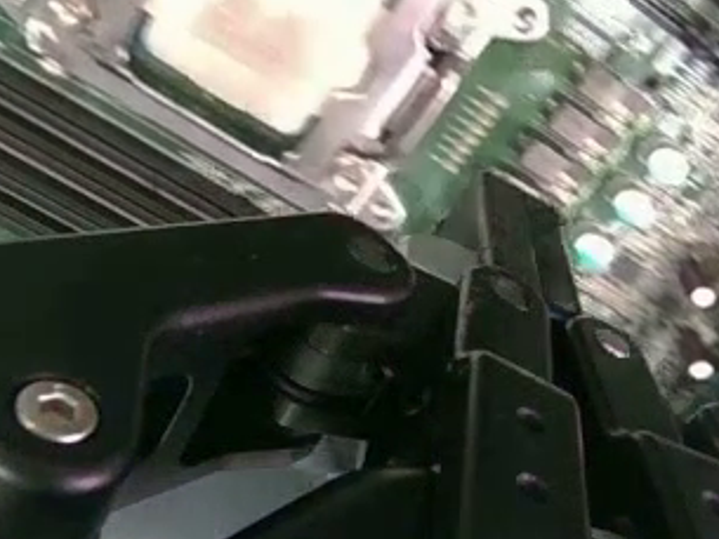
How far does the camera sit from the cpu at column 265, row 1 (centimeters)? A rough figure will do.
20 cm.

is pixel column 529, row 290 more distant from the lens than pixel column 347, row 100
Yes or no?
No.

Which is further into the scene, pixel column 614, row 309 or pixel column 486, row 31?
Pixel column 614, row 309.

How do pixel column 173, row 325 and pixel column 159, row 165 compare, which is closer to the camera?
Pixel column 173, row 325.

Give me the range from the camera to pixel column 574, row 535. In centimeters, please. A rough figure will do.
8 cm.

